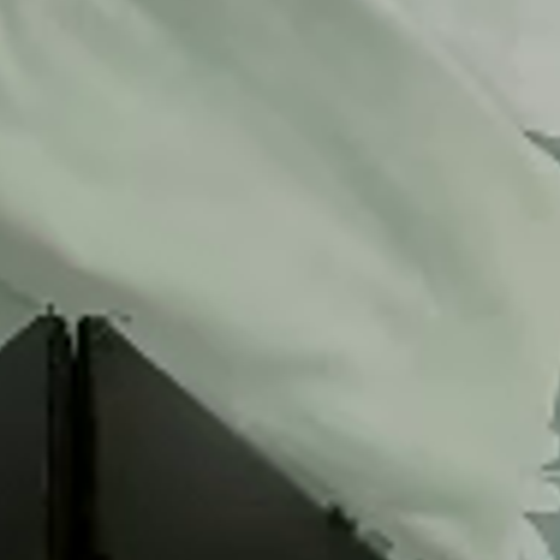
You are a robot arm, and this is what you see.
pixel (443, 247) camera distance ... 20.8 inches
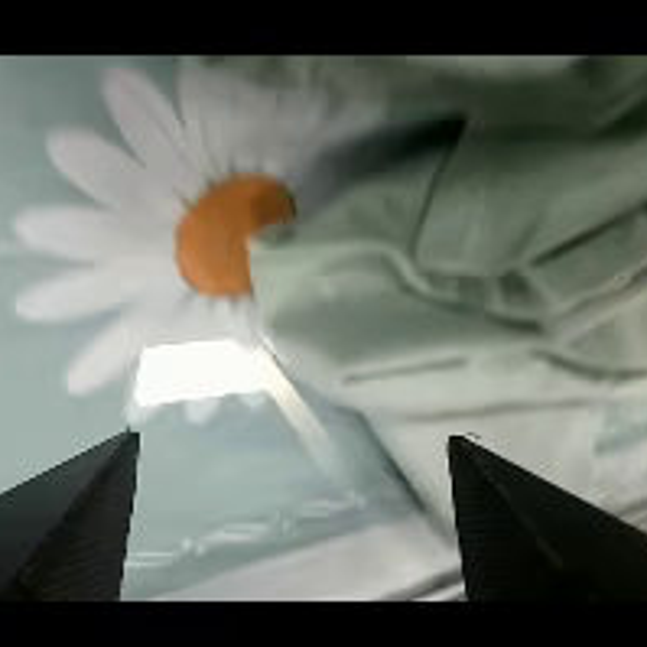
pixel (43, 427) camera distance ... 8.2 inches
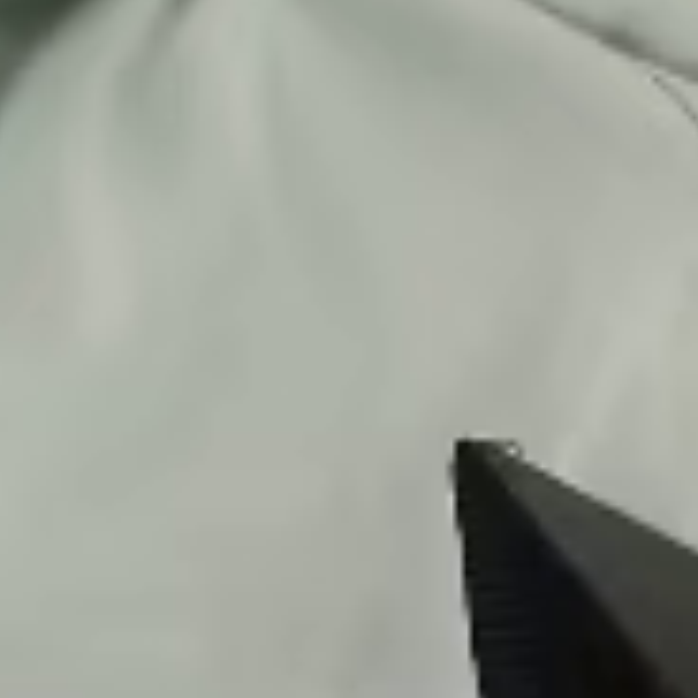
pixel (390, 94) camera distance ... 13.0 inches
